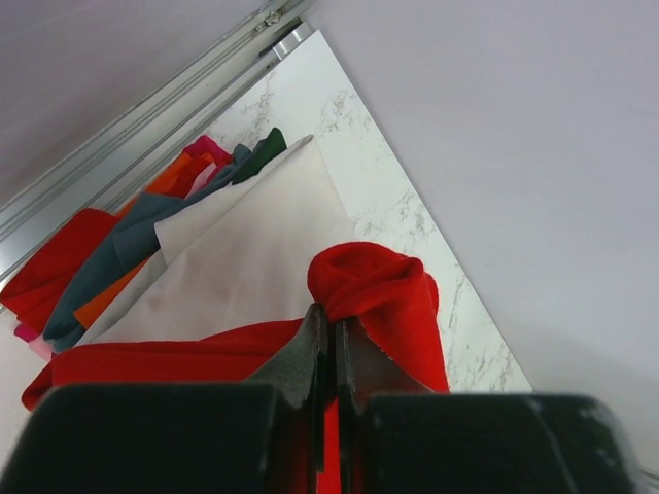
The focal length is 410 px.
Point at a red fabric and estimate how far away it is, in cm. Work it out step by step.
Location: (33, 292)
Opposite edges: (17, 317), (91, 209)
Span in the image = √((91 − 17)² + (317 − 209)²) = 131 px
Physical span ≈ 10.1 cm
Depth = focal length × physical span ÷ span in the image = 410 × 10.1 ÷ 131 = 31.6 cm
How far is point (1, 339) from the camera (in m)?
0.32
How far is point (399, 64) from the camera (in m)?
0.48
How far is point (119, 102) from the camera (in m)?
0.37
